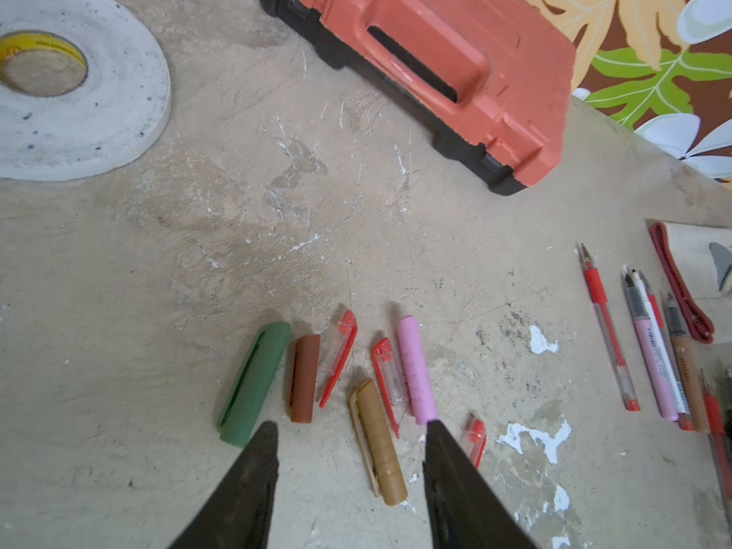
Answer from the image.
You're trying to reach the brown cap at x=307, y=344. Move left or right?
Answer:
left
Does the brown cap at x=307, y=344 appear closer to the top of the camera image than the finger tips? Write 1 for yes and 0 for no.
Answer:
1
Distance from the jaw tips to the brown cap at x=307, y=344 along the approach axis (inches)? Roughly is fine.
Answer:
~3 inches
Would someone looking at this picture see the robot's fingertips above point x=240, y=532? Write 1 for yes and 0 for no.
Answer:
1
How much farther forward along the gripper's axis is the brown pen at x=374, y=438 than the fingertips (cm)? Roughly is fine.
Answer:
~5 centimeters
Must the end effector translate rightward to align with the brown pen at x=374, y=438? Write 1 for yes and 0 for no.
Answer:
1
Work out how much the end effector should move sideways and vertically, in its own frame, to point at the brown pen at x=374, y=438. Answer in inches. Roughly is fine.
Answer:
1 inch to the right / 3 inches down
